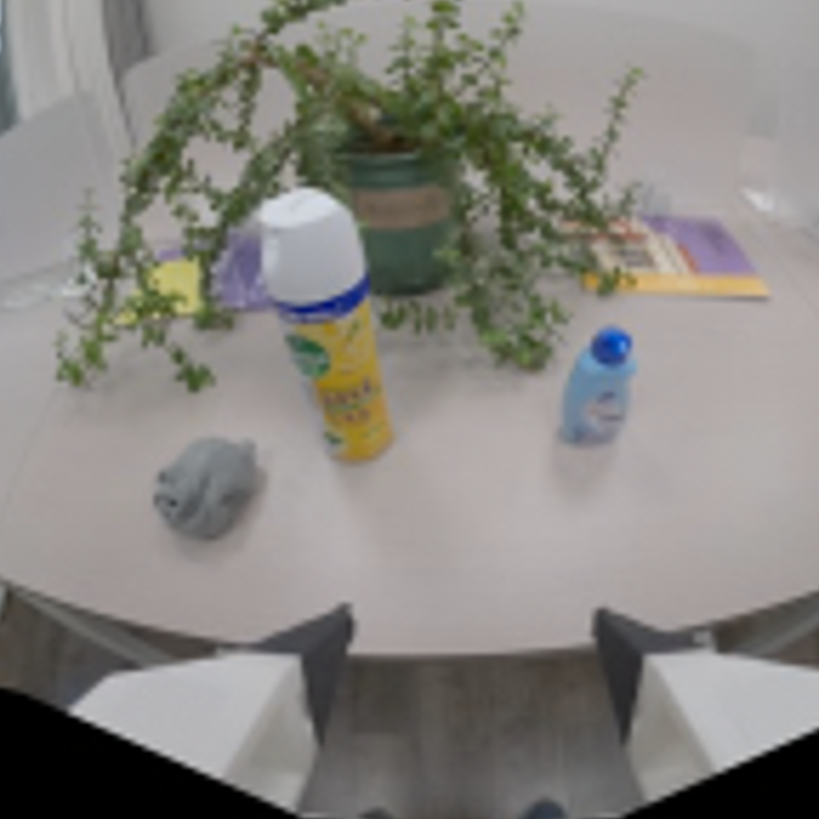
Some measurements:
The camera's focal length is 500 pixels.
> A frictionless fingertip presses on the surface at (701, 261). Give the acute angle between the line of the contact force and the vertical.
2 degrees
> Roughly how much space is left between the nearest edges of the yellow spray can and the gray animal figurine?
56 mm
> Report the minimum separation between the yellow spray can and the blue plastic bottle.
134 mm
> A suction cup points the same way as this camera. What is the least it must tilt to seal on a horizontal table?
41 degrees
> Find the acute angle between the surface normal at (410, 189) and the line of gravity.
84 degrees
